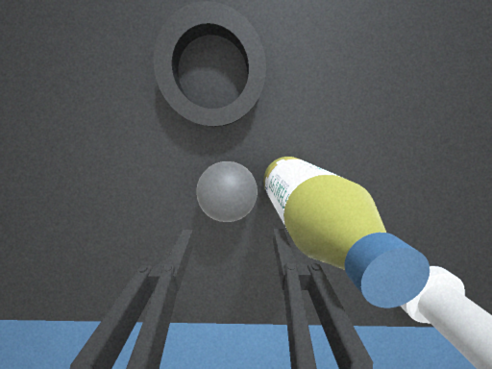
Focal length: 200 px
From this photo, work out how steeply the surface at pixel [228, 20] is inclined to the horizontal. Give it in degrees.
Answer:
0
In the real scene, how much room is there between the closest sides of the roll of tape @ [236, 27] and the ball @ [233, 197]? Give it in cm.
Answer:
3.8
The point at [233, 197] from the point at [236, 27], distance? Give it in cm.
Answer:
16.2
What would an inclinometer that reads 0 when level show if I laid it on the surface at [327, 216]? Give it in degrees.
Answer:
64
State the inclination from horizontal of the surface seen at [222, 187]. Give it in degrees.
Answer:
24
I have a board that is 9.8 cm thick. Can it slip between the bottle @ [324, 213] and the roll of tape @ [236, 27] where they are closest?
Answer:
No.
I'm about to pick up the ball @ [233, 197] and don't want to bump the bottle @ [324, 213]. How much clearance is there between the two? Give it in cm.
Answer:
1.2
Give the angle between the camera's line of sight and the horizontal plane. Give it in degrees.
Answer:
75
